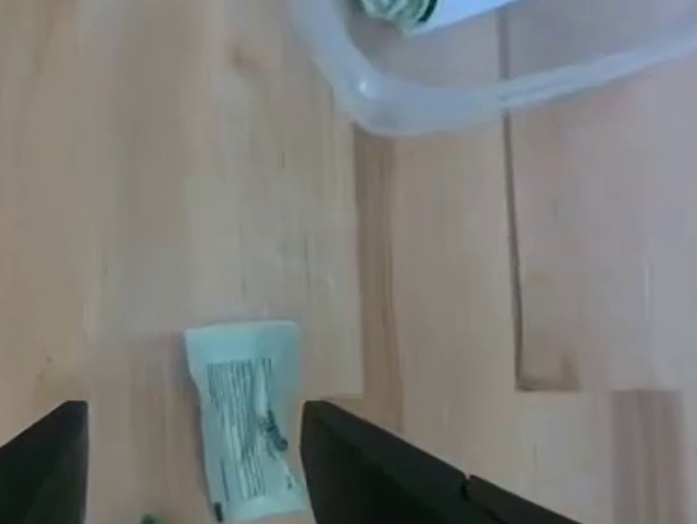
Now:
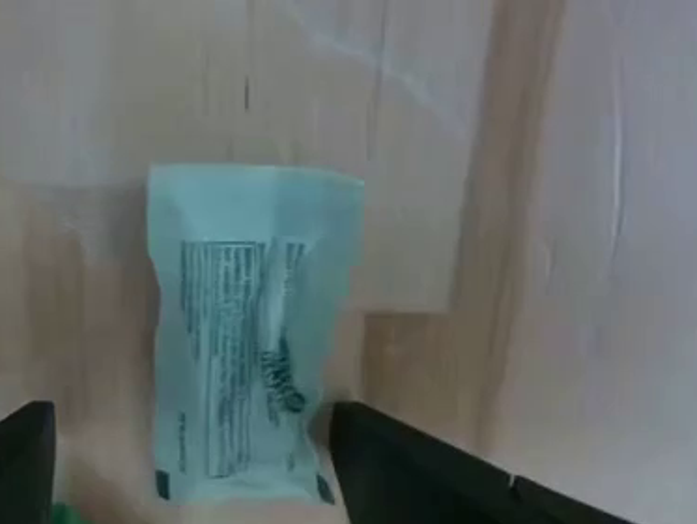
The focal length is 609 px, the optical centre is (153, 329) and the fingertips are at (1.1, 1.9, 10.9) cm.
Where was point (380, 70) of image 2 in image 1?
[309, 271]
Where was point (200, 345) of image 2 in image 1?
[224, 418]
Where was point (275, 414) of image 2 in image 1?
[272, 453]
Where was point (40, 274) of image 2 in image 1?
[139, 385]
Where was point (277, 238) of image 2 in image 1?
[257, 357]
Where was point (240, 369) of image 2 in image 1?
[248, 430]
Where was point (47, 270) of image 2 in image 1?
[143, 383]
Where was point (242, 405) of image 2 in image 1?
[253, 450]
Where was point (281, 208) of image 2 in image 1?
[257, 342]
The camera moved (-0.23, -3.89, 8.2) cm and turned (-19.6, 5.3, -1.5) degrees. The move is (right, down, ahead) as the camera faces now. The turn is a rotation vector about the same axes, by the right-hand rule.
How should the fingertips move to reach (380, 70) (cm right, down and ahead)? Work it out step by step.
Match in image 1: (309, 271)
Lens distortion: small
Corrected for the turn = (309, 271) rotated by (19.6, -5.3, 1.5) degrees = (266, 52)
Parallax in x = 266 - 380 = -114 px
Pixels from centre = 266 - 153 = 113 px
Depth = (focal length * move right - pixels from centre * move ahead) / parallax = (609 * (-0.23) - 113 * 8.2) / (-114) = (-140.07 - 926.6) / (-114) = -1066.67 / (-114) = 9.4 cm
Right of the camera = (x - centre x) * depth / focal length = (380 - 153) * 9.4 / 609 = 3.5 cm
Down from the camera = (y - centre y) * depth / focal length = (70 - 329) * 9.4 / 609 = -4.0 cm
From the fingertips = (right, down, depth) - fingertips = (3.5, -4.0, 9.4) - (1.1, 1.9, 10.9) = (2.4, -5.9, -1.5) cm
Would closing now pinch that exact spot? no
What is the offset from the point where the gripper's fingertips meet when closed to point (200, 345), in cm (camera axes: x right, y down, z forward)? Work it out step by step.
Match in image 1: (224, 418)
Lens distortion: small
Corrected for the turn = (224, 418) rotated by (19.6, -5.3, 1.5) degrees = (168, 209)
Parallax in y = 209 - 345 = -136 px
Pixels from centre = 209 - 329 = -120 px
Depth = (focal length * move down - pixels from centre * move ahead) / parallax = (609 * (-3.89) - (-120) * 8.2) / (-136) = (-2369.01 - (-984)) / (-136) = -1385.01 / (-136) = 10.2 cm
Right of the camera = (x - centre x) * depth / focal length = (200 - 153) * 10.2 / 609 = 0.8 cm
Down from the camera = (y - centre y) * depth / focal length = (345 - 329) * 10.2 / 609 = 0.3 cm
From the fingertips = (right, down, depth) - fingertips = (0.8, 0.3, 10.2) - (1.1, 1.9, 10.9) = (-0.3, -1.6, -0.7) cm
Would closing now pinch that exact spot? maybe
